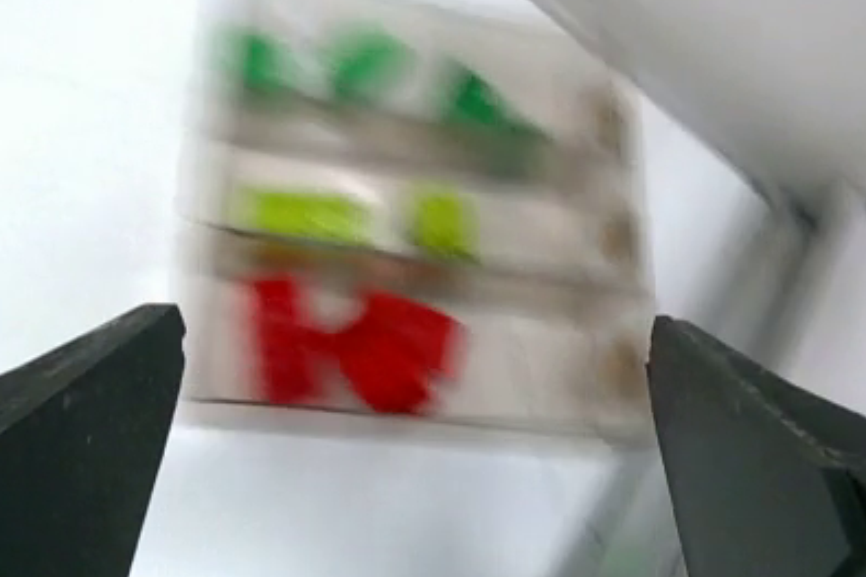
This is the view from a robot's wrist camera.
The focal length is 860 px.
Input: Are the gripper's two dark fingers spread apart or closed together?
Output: Spread apart
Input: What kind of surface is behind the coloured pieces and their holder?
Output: It is a plain, smooth white surface.
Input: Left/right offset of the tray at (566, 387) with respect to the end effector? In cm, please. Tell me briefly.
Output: That's 7.3 cm right.
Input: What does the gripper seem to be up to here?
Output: It seems to be moving toward or over a pale holder with rows of coloured pieces, perhaps to handle them.
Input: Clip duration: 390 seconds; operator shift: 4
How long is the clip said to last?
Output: 390 seconds
